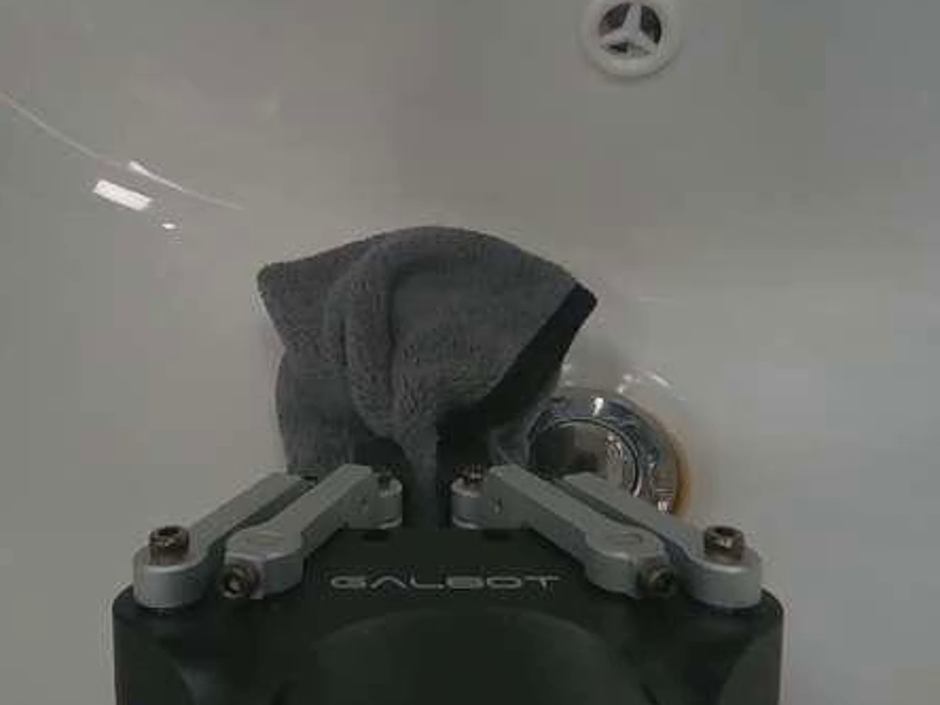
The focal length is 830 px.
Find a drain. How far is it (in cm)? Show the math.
Location: (631, 32)
Edge pixels: (581, 30), (678, 30)
Apparent size = 678 - 581 = 97 px
Real size ≈ 2.7 cm
Depth = focal length × real size / apparent size = 830 × 2.7 / 97 = 23.1 cm
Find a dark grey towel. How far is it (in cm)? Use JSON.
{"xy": [424, 335], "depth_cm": 18.8}
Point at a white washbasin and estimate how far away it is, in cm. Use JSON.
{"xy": [20, 132], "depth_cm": 30.3}
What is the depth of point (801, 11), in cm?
22.3
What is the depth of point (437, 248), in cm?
20.1
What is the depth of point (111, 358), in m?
0.295
